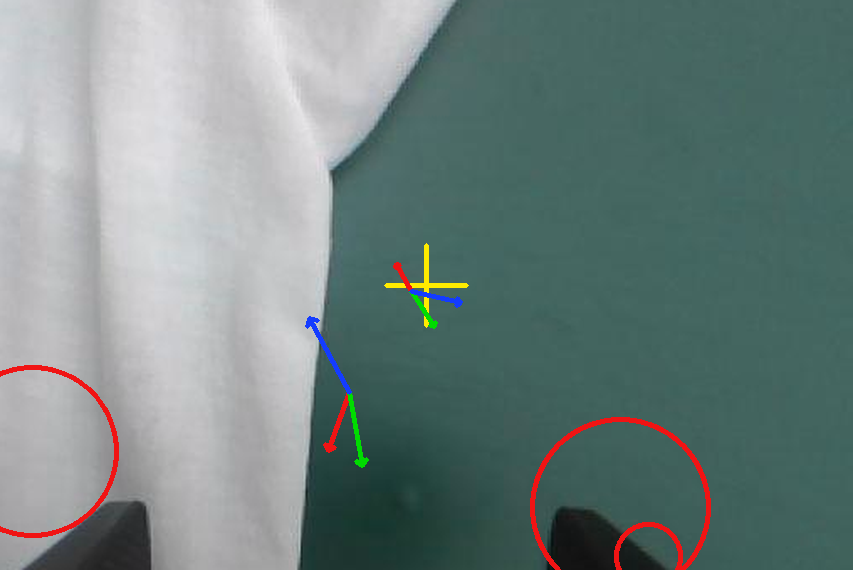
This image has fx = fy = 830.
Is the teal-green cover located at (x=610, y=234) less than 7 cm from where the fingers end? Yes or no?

No

